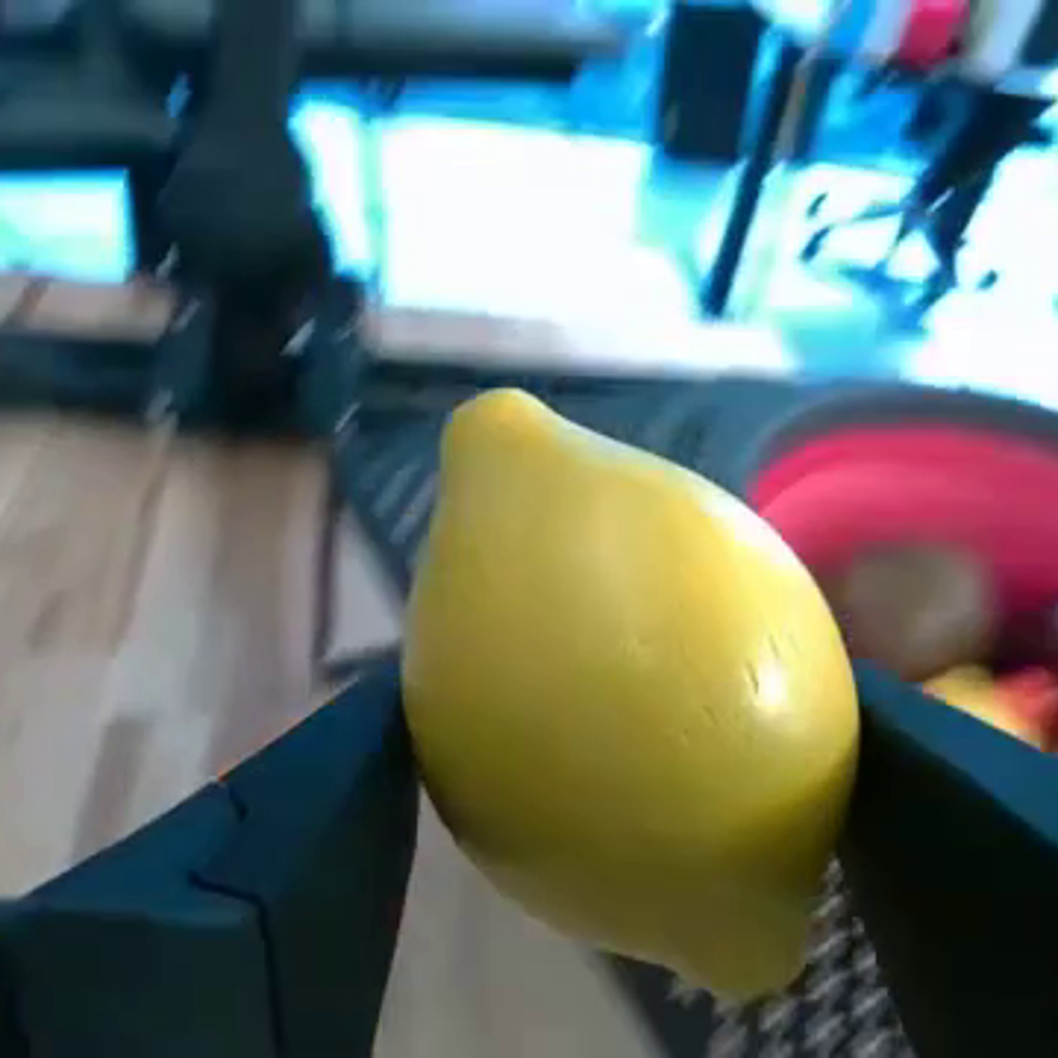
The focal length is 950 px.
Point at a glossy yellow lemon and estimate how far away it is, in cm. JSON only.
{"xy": [630, 700], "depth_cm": 8.1}
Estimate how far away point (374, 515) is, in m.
0.343
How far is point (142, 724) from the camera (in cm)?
41.8
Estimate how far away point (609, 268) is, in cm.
285.2
